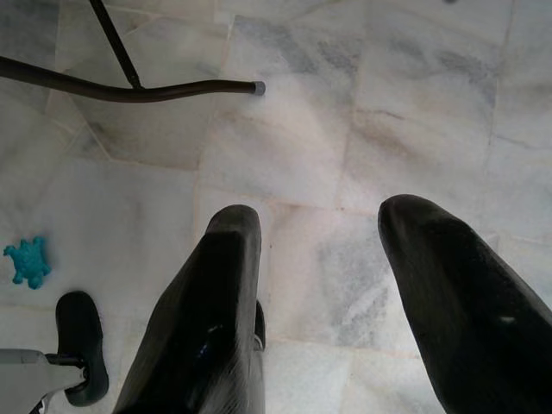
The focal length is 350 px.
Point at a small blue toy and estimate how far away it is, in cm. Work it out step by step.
Pixel: (29, 258)
Edges: (22, 239), (33, 289)
Span in the image = sqrt((33 - 22)^2 + (289 - 239)^2) = 51 px
Real span ≈ 9.2 cm
Depth = focal length * real span / span in the image = 350 * 9.2 / 51 = 63.1 cm
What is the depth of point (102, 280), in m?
0.640
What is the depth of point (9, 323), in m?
0.626
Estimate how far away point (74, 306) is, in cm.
62.4
